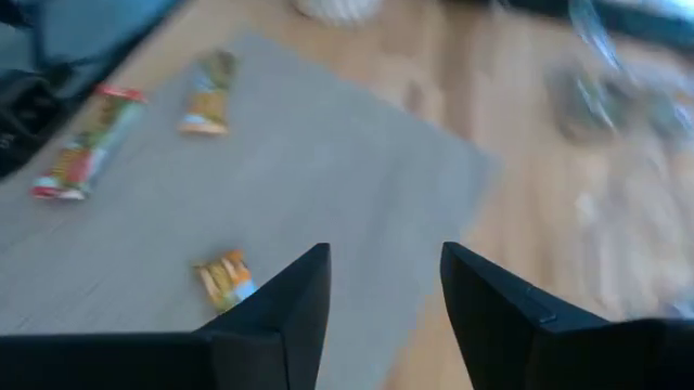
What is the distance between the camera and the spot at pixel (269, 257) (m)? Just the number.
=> 0.301
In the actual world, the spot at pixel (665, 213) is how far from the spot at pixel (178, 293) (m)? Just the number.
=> 0.475
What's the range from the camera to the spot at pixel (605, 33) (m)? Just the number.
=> 0.520
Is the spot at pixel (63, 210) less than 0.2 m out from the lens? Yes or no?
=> No.
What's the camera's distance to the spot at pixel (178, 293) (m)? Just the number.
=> 0.280
